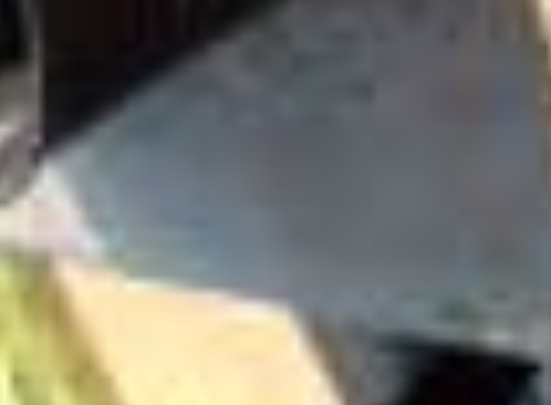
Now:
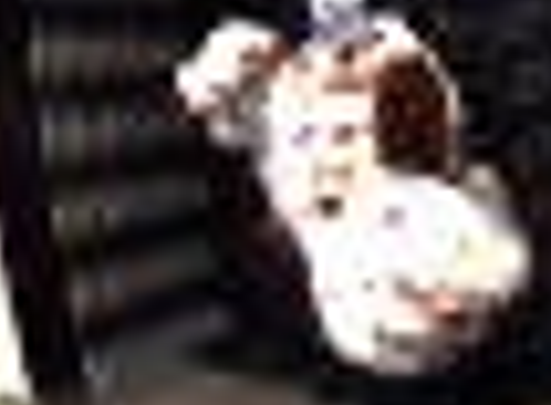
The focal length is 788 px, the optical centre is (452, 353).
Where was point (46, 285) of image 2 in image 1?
out of view
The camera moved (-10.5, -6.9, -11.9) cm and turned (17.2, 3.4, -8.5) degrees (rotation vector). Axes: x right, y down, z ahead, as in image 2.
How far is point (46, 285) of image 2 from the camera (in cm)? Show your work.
Same point in image 1: out of view, so can't triangulate
Estimated depth ~ 36.2 cm
